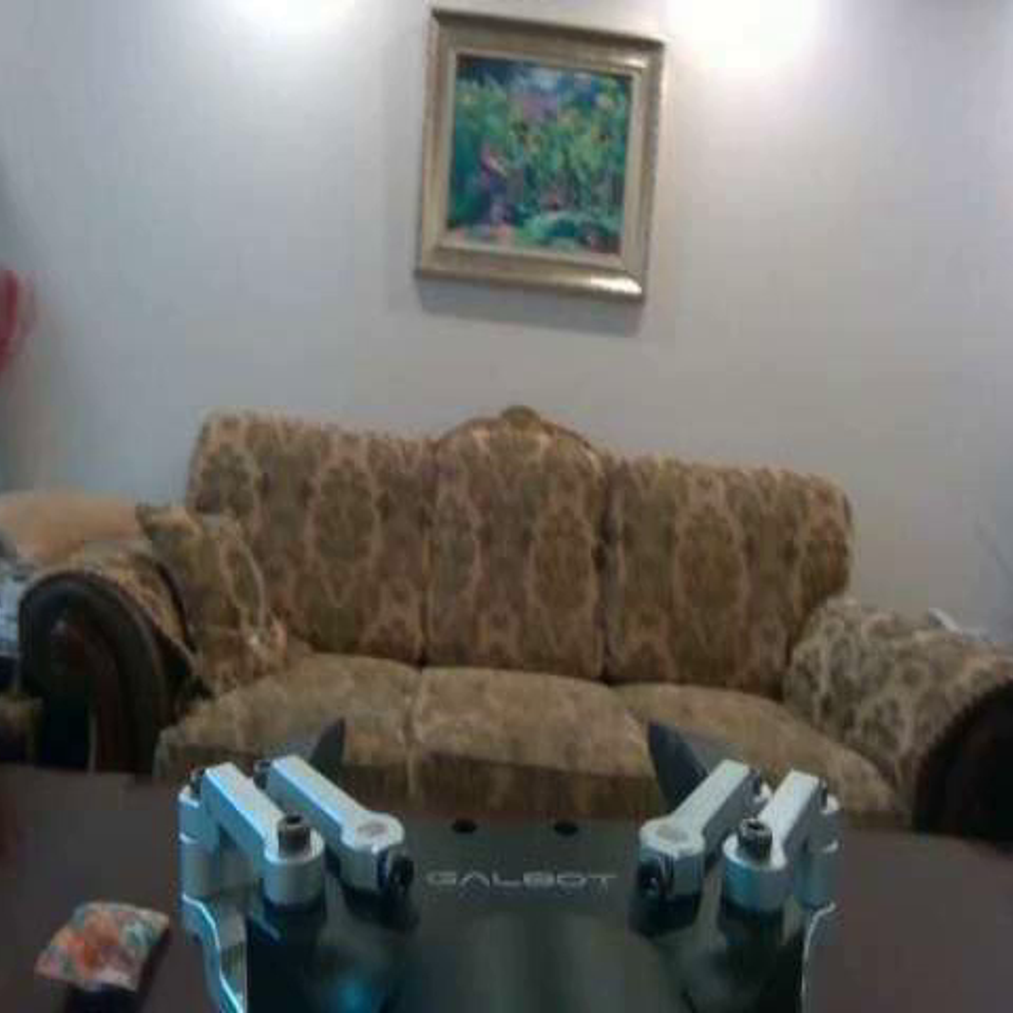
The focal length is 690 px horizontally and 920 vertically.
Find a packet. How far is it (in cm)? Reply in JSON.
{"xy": [104, 942], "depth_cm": 61.9}
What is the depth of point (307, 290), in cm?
231.0
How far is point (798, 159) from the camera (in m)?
2.306
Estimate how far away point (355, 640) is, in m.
1.950
